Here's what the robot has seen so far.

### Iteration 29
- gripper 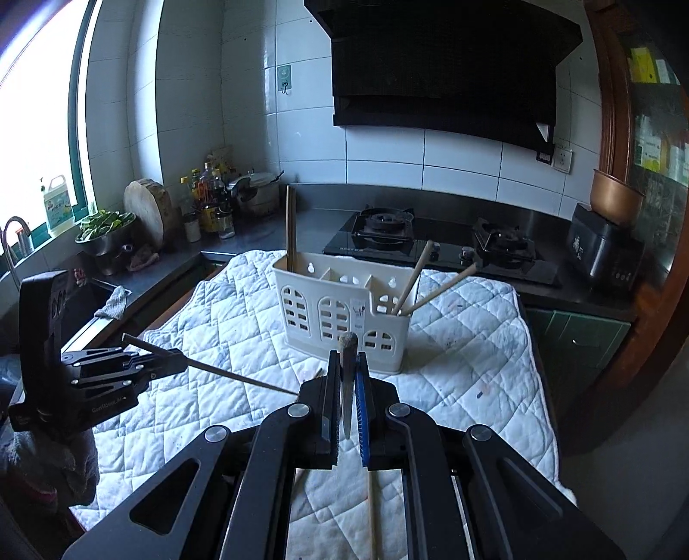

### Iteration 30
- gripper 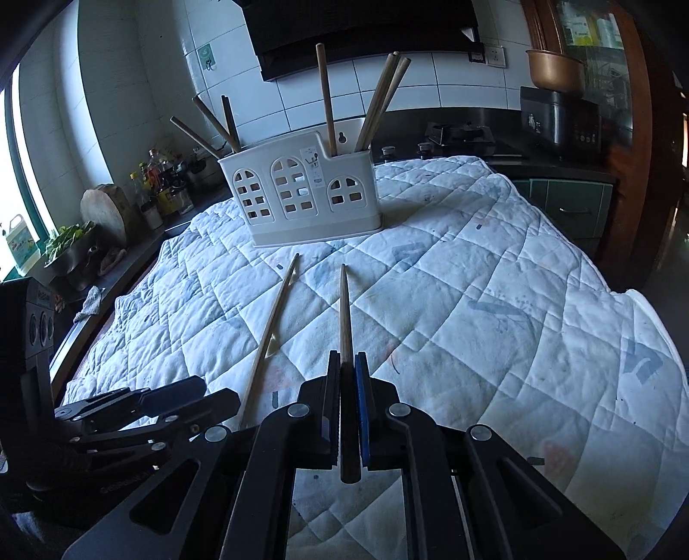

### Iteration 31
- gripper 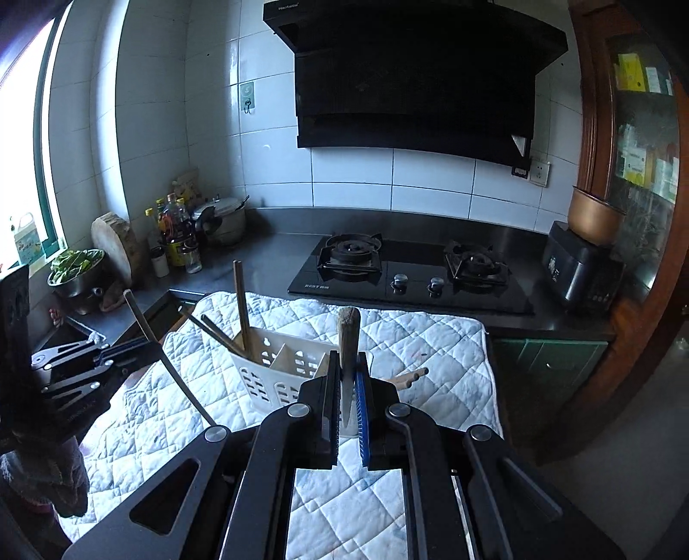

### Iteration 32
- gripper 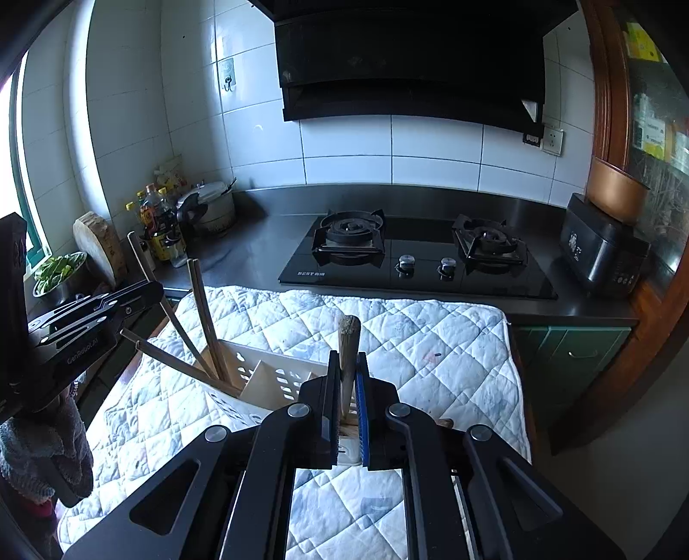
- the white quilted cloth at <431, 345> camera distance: 436 millimetres
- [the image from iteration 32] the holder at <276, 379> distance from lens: 293 millimetres
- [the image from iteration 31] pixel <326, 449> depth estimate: 69 millimetres
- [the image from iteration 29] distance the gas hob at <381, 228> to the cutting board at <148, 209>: 832 millimetres
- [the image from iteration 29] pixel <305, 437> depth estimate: 72 millimetres
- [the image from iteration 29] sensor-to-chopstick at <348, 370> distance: 112 millimetres
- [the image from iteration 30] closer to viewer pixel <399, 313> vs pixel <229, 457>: pixel <229, 457>
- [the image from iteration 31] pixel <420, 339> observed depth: 546 millimetres
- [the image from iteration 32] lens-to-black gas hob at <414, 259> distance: 648 millimetres
